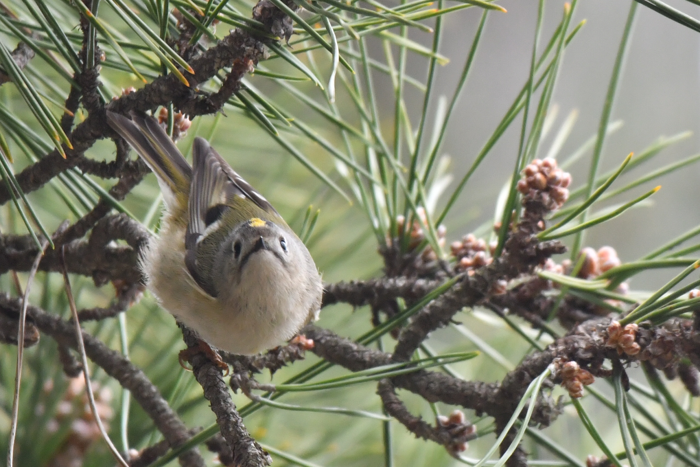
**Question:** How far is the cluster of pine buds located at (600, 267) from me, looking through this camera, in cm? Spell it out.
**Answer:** twenty-seven centimetres

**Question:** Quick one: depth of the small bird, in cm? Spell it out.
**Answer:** thirty-one centimetres

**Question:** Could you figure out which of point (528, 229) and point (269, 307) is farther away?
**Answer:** point (269, 307)

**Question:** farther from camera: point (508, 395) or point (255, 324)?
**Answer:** point (255, 324)

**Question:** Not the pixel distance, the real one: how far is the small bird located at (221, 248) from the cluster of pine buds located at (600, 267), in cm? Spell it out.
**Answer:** eleven centimetres

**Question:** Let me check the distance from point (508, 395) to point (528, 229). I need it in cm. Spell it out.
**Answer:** four centimetres

